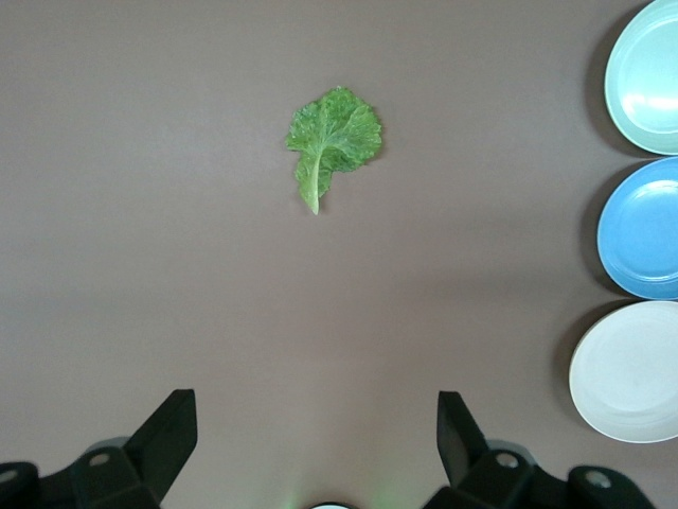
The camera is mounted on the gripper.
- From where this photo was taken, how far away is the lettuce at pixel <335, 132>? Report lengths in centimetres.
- 56.2 centimetres
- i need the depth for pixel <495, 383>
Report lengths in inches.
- 25.1 inches
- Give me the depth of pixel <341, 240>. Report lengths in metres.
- 0.607 metres
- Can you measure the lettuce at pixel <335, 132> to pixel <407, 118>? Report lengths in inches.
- 4.0 inches
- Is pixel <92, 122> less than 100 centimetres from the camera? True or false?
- True
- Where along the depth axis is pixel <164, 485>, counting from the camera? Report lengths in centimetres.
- 12.6 centimetres
